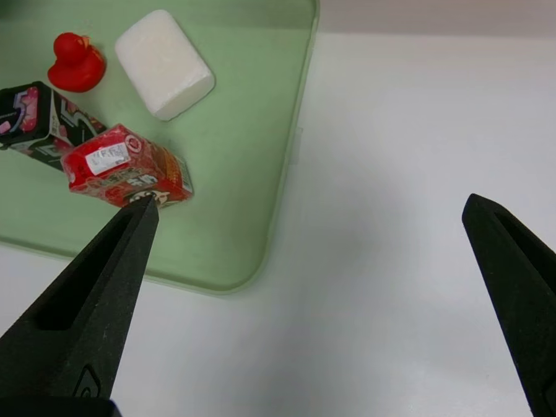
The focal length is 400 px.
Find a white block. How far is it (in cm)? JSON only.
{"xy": [168, 71], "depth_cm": 32.5}
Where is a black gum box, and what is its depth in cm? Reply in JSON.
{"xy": [44, 127], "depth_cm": 28.0}
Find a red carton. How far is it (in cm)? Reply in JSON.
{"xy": [121, 168], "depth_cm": 24.5}
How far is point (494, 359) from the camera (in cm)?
25.3
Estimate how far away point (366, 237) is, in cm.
28.9
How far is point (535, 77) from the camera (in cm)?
28.5
